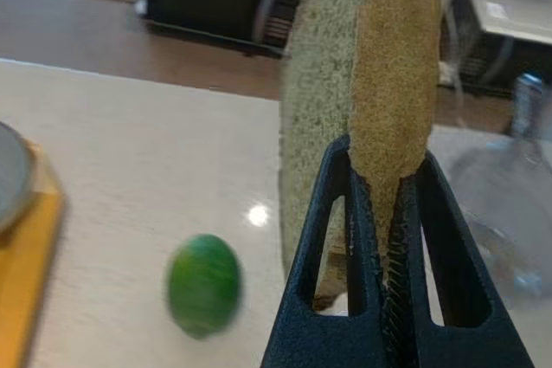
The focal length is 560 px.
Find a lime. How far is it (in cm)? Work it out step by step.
Location: (202, 276)
Edge pixels: (203, 235), (203, 338)
Size in pixels = 338 - 235 = 103 px
Real size ≈ 8.4 cm
Distance = focal length * real size / size in pixels = 560 * 8.4 / 103 = 45.7 cm
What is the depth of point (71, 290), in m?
0.477
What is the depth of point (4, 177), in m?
0.465
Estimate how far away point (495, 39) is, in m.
1.955
